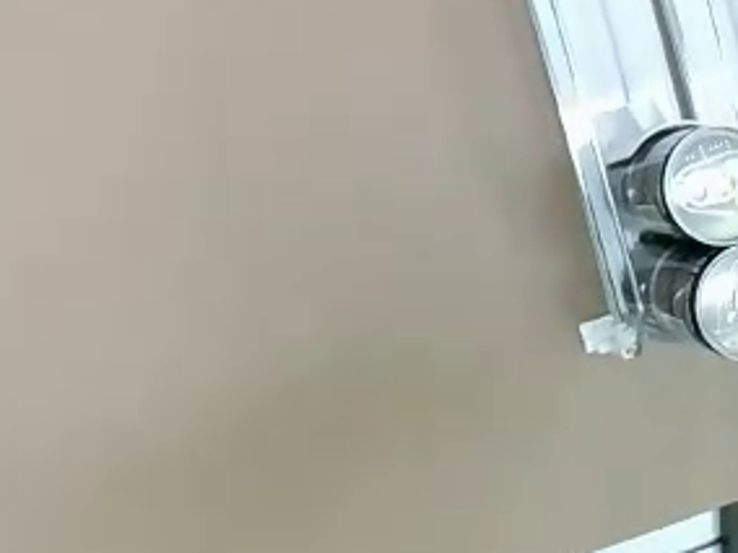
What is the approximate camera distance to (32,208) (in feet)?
1.630

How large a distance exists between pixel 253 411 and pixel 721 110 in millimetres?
306

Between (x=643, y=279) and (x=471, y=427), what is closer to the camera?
(x=643, y=279)

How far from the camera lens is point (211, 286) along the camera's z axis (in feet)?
1.650

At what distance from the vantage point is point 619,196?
18.21 inches

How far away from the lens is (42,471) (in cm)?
51.1

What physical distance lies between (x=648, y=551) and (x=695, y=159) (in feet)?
1.330

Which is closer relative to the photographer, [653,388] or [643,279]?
[643,279]

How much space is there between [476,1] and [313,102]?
0.335 ft

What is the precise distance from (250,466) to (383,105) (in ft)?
0.683

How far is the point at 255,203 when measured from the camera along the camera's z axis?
49.9 centimetres

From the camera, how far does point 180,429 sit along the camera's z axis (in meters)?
0.510

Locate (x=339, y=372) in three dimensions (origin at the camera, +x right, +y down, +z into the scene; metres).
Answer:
(-0.017, 0.052, 0.509)

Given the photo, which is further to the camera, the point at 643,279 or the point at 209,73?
the point at 209,73

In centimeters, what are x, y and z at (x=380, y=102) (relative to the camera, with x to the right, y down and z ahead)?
(0.5, -9.2, 49.5)

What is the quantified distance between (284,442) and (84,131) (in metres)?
0.202

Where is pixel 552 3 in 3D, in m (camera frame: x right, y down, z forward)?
(0.094, -0.147, 0.483)

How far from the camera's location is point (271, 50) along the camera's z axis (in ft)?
1.612

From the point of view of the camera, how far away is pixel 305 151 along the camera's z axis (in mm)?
497

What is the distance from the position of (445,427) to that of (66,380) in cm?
21.3

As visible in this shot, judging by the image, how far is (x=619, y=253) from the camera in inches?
19.64
